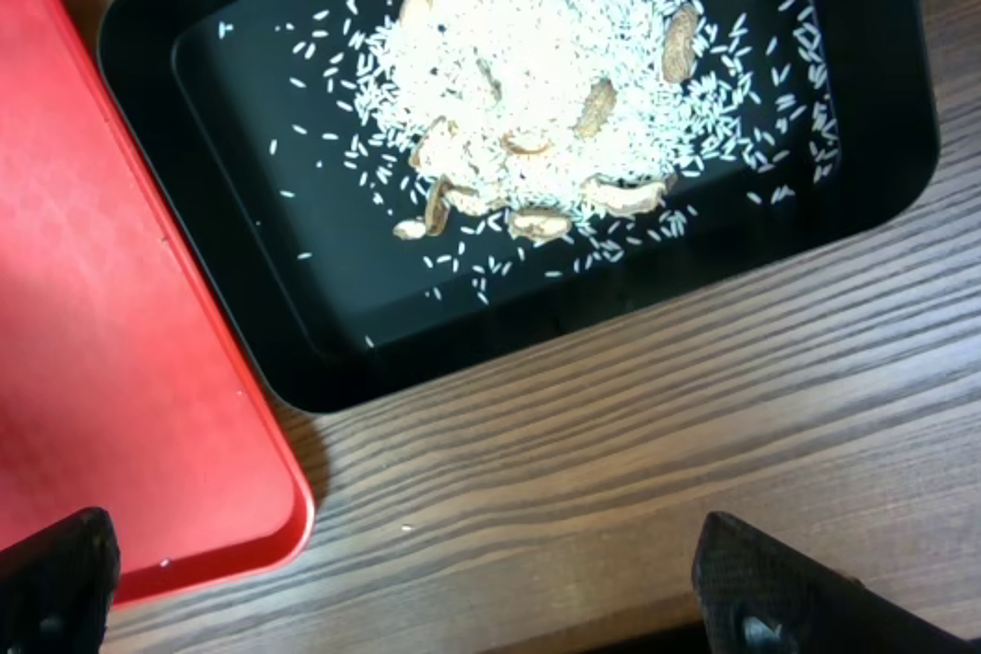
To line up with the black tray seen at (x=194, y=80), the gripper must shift left.
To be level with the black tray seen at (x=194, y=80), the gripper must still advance 8.3 inches.
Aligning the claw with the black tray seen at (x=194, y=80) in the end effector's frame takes 3.7 inches to the left and 2.2 inches up.
